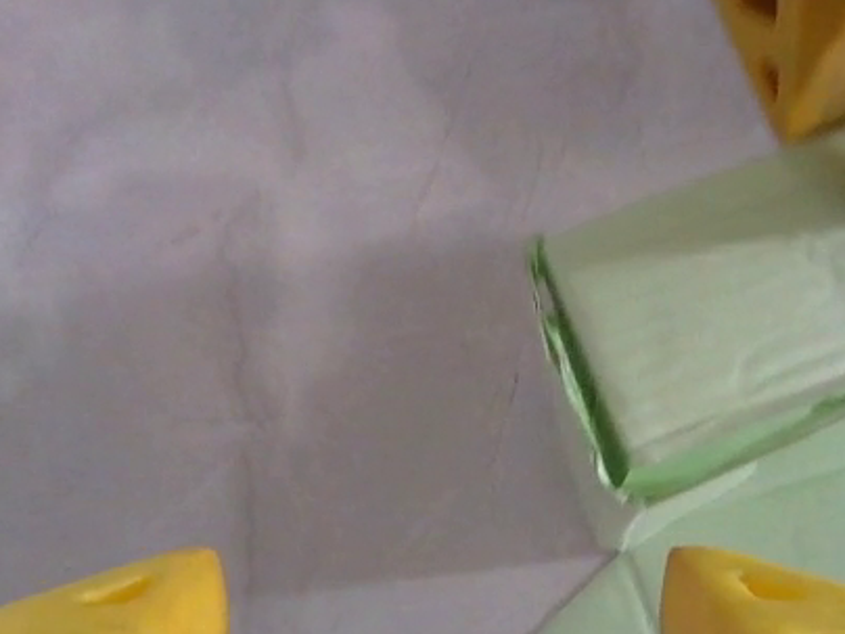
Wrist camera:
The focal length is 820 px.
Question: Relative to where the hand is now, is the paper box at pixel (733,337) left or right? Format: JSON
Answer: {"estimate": "right"}

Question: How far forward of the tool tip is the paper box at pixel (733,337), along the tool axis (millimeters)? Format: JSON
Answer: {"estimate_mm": 35}

